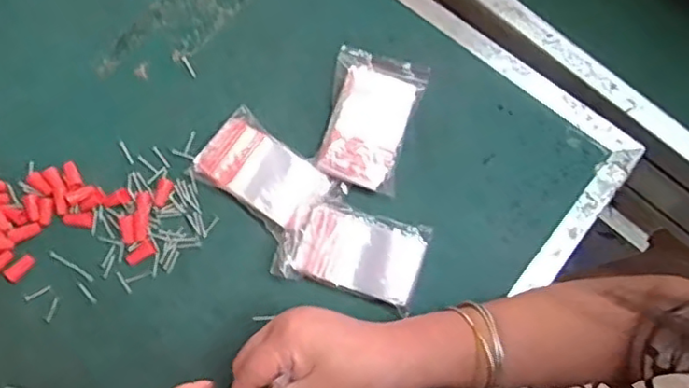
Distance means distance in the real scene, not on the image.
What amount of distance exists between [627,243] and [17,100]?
58.6 centimetres

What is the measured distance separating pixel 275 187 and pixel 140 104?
0.469ft

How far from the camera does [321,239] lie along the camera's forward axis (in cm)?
48.8

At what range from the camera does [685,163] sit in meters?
0.52

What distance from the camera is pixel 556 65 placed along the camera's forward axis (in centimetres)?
53.1

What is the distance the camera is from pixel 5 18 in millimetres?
541

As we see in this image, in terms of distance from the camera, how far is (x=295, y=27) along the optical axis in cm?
54.6

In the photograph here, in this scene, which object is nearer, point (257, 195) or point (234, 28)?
point (257, 195)

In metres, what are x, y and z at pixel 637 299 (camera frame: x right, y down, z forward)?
(0.202, 0.073, 0.432)

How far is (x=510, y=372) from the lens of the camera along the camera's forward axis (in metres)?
0.43

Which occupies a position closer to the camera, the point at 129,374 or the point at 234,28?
the point at 129,374

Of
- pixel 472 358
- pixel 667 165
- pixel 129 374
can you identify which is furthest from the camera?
pixel 667 165

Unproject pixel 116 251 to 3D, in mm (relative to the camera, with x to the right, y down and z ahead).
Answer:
(-184, 46, 499)

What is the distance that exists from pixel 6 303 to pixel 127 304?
95 millimetres

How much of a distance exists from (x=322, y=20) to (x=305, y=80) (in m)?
0.06

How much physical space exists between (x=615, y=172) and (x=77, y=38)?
0.47m

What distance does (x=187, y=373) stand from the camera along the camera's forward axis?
0.48 m

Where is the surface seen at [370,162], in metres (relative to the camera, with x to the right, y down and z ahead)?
(0.020, -0.025, 0.493)

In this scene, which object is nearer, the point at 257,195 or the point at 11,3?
the point at 257,195

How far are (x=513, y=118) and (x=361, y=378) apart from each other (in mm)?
256

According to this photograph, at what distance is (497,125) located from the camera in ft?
1.72

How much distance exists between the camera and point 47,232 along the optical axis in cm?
50.0

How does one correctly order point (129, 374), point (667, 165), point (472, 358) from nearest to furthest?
point (472, 358), point (129, 374), point (667, 165)
